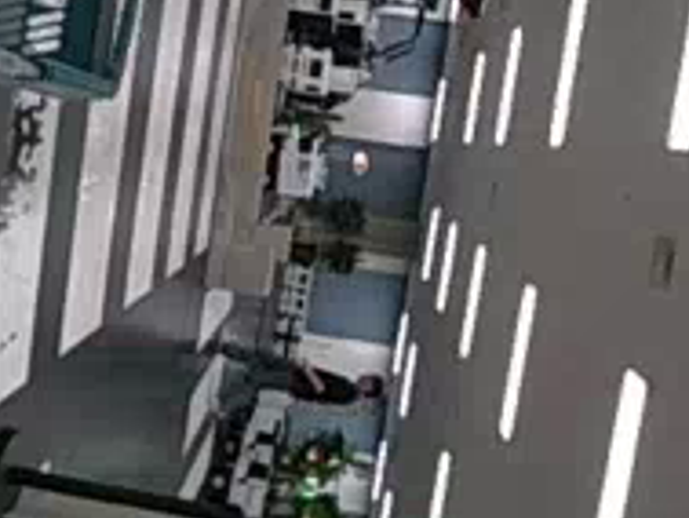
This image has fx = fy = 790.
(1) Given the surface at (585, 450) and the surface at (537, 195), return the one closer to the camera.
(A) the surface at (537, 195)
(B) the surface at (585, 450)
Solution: B
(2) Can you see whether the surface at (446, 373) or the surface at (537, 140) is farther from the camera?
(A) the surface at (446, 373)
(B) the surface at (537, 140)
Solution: A
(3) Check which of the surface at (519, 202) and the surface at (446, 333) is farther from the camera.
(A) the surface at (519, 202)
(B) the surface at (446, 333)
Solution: B
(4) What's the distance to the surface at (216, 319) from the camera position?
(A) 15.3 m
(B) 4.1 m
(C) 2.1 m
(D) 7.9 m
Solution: D
